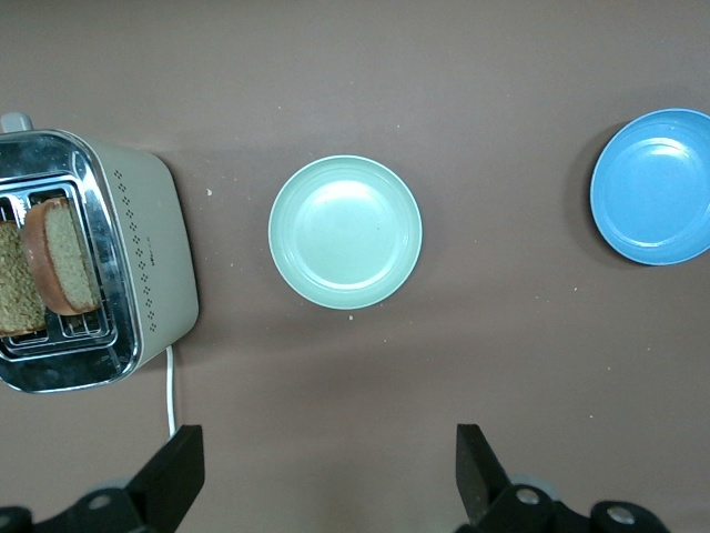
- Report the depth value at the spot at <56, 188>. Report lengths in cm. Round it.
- Approximately 39 cm.
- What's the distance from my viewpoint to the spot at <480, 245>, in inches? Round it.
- Approximately 23 in.
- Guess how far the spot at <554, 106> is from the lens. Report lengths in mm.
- Approximately 556 mm.
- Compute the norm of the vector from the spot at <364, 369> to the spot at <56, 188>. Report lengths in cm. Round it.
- Approximately 42 cm.
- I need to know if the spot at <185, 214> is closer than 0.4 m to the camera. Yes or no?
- No.
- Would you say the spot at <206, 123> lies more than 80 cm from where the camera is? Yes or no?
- No.
